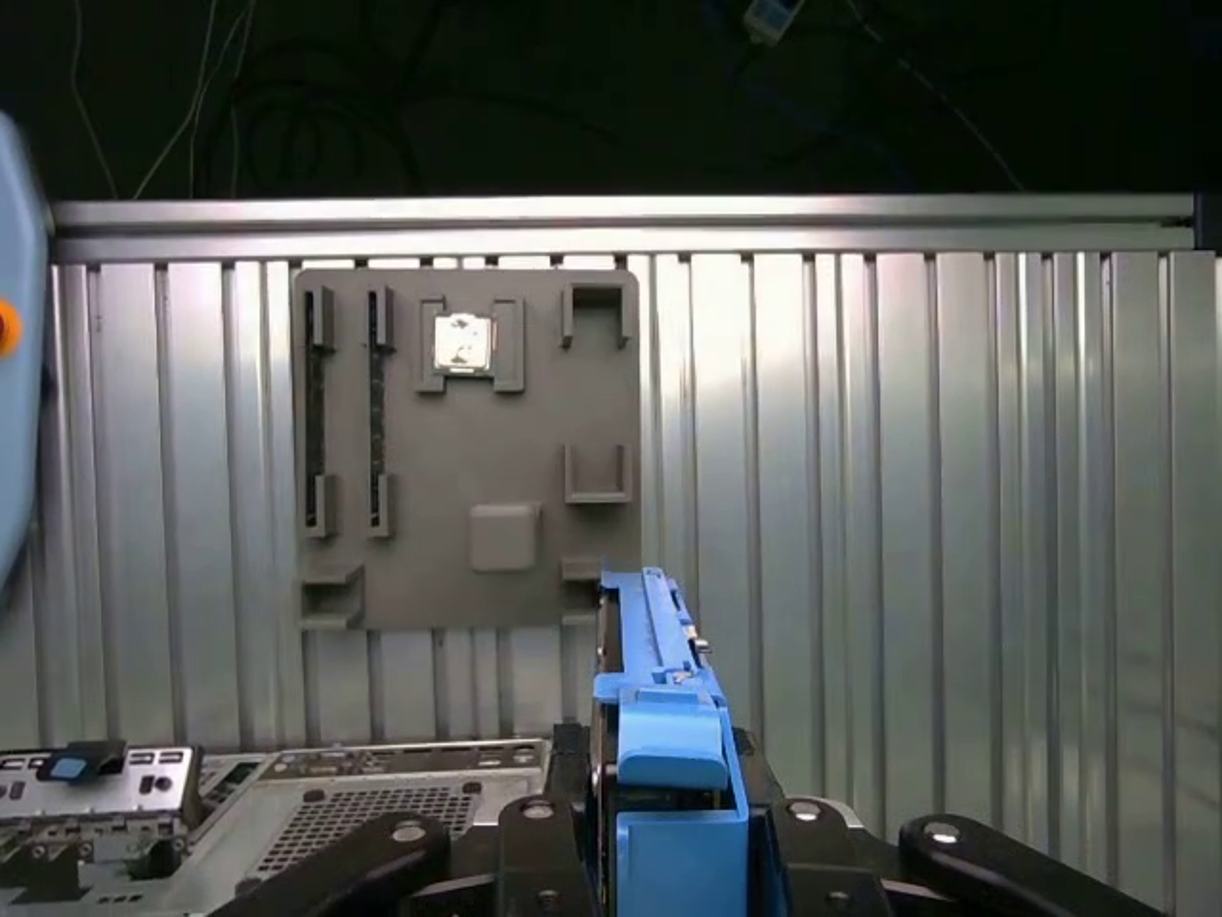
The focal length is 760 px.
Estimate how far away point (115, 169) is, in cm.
125.7
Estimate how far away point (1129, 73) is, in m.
1.34
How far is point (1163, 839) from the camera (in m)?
0.50
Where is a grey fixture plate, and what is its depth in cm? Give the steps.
Pixel: (466, 447)
Edge pixels: (465, 270), (470, 629)
Span in the image = sqrt((470 - 465)**2 + (629 - 270)**2) = 359 px
True span ~ 21.9 cm
Depth = focal length * true span / span in the image = 760 * 21.9 / 359 = 46.4 cm
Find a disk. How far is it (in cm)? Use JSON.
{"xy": [661, 717], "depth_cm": 12.0}
